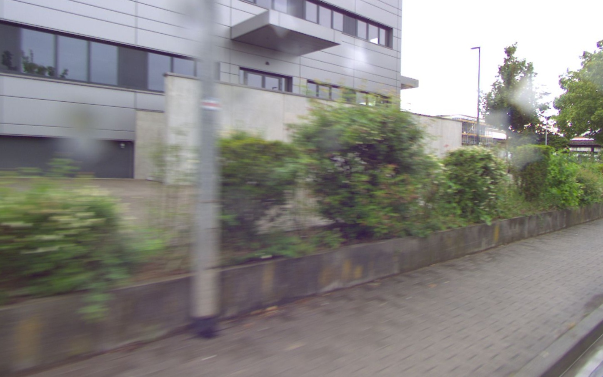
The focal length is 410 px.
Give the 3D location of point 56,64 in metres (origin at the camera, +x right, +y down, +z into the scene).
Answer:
(-8.01, -3.88, 13.08)

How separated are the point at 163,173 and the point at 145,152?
0.23 meters

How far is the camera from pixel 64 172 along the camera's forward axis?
9.88 ft

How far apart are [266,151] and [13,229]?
2117 millimetres

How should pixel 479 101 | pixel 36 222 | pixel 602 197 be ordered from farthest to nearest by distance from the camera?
pixel 479 101 > pixel 602 197 > pixel 36 222

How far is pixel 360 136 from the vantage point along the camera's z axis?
4635mm

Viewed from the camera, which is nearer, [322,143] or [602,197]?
[322,143]

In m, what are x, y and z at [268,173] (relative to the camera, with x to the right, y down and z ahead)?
(-0.30, -0.14, 3.83)

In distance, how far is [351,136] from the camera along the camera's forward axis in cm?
454

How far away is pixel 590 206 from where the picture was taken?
11.3 m

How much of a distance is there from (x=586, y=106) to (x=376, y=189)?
31.4m

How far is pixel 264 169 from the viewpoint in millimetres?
3822

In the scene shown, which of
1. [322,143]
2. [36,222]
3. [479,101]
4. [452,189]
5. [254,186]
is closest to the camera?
[36,222]

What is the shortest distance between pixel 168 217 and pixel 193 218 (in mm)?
530

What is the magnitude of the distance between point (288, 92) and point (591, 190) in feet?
32.8

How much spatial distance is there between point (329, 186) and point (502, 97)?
1236 centimetres

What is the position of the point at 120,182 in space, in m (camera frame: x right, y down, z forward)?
(-1.48, -0.05, 3.34)

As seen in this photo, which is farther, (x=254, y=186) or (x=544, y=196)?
(x=544, y=196)

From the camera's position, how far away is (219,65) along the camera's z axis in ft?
10.6

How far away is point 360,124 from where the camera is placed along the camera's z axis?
465 centimetres

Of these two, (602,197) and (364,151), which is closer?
(364,151)

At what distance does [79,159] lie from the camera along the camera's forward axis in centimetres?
303

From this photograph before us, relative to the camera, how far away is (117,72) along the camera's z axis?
14.4 m
